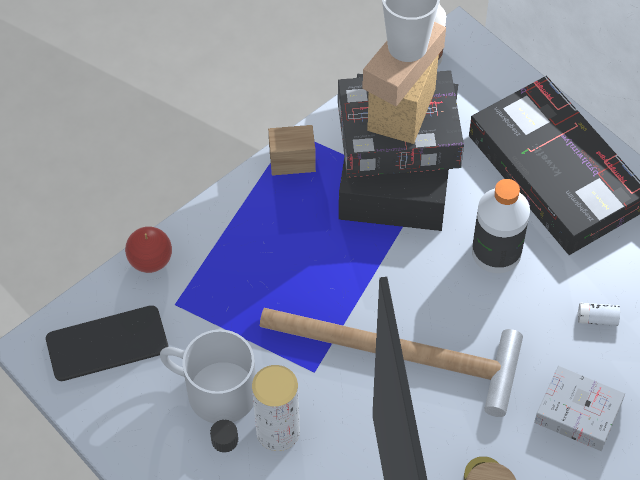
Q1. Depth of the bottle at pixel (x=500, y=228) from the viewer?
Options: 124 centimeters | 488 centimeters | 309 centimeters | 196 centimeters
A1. 196 centimeters

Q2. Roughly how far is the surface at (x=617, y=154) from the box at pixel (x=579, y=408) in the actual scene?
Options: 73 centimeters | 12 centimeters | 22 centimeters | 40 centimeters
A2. 40 centimeters

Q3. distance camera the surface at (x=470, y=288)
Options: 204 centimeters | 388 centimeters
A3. 204 centimeters

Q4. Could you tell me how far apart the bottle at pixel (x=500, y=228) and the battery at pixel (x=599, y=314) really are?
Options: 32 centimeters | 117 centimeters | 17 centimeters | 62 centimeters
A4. 17 centimeters

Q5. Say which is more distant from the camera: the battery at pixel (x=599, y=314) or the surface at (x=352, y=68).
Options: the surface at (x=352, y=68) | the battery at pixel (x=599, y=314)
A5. the surface at (x=352, y=68)

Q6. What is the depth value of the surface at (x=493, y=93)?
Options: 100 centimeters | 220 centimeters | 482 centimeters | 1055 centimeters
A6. 220 centimeters

